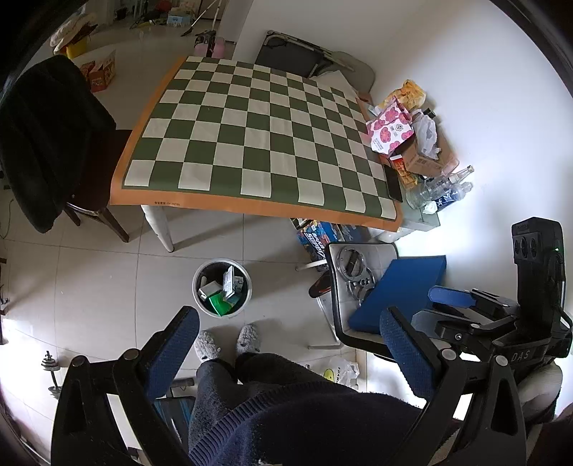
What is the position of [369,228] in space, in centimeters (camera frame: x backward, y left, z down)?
(-128.3, -49.4, -10.7)

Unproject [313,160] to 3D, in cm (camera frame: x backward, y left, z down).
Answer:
(-62.1, -7.5, -25.8)

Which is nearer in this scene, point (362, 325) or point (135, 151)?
point (135, 151)

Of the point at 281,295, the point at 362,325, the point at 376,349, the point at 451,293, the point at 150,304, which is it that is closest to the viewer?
the point at 451,293

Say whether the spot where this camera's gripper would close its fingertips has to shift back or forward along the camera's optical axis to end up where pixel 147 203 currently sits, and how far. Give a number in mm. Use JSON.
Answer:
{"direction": "forward", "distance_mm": 298}

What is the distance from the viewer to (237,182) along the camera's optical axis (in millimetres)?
496

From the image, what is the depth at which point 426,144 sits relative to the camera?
0.666 metres

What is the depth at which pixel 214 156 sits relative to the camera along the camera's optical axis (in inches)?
19.45

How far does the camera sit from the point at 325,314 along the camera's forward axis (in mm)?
1301

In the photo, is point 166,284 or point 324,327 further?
point 324,327

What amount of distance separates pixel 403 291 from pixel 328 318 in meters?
0.615

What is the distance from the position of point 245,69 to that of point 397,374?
1699 millimetres

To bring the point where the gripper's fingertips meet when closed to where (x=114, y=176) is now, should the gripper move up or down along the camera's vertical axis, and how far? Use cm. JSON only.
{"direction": "up", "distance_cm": 19.7}

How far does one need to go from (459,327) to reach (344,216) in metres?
0.555

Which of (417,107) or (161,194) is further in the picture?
(417,107)

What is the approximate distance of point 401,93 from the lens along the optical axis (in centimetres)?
76.3

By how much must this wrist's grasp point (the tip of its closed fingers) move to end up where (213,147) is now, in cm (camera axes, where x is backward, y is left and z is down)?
(-37.1, 19.6, -29.1)

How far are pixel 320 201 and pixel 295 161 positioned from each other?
140mm

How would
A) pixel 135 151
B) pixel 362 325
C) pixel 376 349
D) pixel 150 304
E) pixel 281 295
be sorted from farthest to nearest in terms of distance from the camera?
1. pixel 281 295
2. pixel 150 304
3. pixel 362 325
4. pixel 376 349
5. pixel 135 151

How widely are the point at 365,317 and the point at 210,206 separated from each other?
681 mm

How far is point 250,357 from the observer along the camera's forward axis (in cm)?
85.6

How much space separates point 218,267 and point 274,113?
2.206ft

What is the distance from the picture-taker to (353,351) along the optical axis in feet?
4.314

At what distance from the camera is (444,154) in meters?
0.718

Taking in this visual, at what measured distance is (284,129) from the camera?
621 mm

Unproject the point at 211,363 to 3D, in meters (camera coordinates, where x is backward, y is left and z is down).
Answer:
(-0.782, 0.328, 0.495)

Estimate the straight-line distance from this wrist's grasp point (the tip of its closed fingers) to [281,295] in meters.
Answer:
1.125
